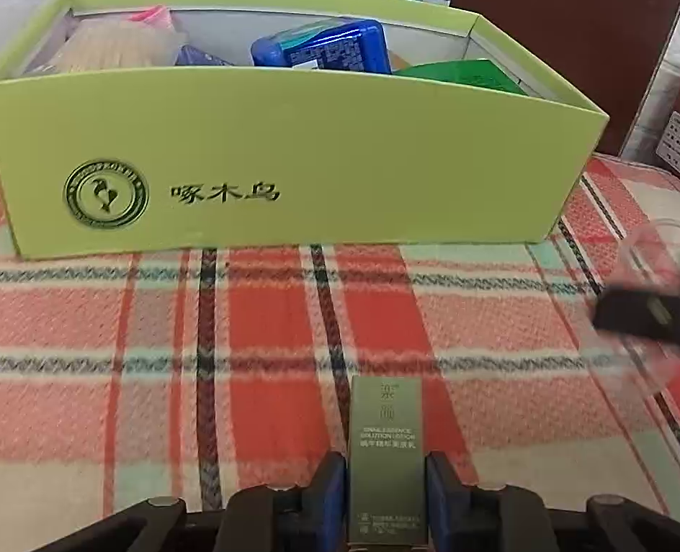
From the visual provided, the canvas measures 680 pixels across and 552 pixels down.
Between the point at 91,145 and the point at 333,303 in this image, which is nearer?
the point at 91,145

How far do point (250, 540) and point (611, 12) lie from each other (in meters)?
0.445

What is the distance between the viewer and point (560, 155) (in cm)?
24.6

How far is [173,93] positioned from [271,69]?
0.037 metres

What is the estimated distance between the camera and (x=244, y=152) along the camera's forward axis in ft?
0.685

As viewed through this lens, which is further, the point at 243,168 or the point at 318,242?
the point at 318,242

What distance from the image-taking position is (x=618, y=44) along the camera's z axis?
0.376 m

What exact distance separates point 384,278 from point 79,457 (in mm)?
151

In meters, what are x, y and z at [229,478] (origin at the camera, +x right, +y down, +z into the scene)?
(-0.036, 0.063, 0.158)

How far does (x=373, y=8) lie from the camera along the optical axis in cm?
32.5

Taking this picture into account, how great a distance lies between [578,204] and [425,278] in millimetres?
155

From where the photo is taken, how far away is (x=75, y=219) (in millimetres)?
207

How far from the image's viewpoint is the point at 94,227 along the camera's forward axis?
0.699 ft

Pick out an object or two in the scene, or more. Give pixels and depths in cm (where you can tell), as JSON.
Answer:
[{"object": "green box", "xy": [278, 169], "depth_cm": 21.9}, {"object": "small olive carton", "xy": [387, 450], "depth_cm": 14.4}, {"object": "blue packet", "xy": [324, 48], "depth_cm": 23.0}, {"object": "green carton", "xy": [465, 75]}]

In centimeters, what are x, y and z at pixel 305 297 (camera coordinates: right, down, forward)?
(-1.5, 0.9, 22.6)

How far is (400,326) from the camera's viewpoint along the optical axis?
8.85 inches

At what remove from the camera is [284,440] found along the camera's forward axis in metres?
0.173

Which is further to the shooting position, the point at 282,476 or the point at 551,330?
the point at 551,330
